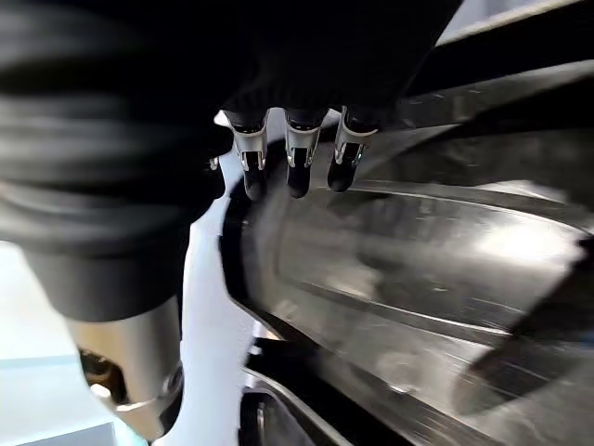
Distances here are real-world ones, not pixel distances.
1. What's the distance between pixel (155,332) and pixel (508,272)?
138 mm
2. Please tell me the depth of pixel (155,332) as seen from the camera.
70 mm
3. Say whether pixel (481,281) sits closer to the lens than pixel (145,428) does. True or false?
false
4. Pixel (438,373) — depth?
134 mm
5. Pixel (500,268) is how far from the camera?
127 mm
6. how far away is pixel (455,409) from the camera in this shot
129 mm
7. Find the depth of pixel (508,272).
125 mm
